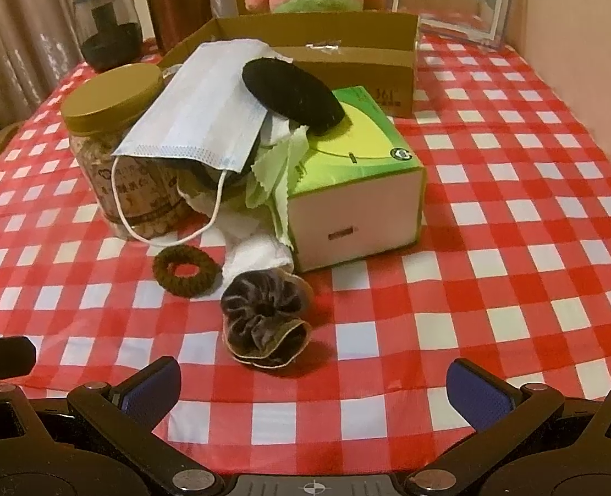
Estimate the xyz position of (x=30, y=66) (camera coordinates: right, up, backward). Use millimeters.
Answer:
(-1365, 911, -1559)

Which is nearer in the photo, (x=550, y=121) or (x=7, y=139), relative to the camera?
(x=550, y=121)

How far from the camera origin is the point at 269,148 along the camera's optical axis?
26.0 centimetres

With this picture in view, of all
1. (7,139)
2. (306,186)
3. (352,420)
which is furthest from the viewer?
(7,139)

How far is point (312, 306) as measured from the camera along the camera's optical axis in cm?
28.9

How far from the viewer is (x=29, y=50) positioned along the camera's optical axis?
4.918ft

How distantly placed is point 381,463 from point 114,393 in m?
0.172

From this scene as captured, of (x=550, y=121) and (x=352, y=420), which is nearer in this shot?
(x=352, y=420)

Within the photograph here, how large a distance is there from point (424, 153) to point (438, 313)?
7.43 inches

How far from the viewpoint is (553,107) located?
443mm

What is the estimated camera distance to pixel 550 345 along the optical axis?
242 mm

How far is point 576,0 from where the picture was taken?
373 millimetres

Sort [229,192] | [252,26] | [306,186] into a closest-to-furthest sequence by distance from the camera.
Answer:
[306,186]
[229,192]
[252,26]

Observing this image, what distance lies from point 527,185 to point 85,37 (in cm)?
76.4

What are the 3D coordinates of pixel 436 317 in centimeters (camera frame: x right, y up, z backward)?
(9.0, -4.7, -27.0)

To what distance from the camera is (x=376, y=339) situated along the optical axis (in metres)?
0.264

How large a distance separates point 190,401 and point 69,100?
26.4cm

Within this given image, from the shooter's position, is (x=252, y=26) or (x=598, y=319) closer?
(x=598, y=319)

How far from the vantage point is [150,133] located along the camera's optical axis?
0.837 feet

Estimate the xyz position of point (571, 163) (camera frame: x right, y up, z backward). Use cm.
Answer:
(28.3, 9.3, -36.7)

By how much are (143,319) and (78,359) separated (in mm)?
64

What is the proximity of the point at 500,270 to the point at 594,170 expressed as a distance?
20.1 cm

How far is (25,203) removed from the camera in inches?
16.74
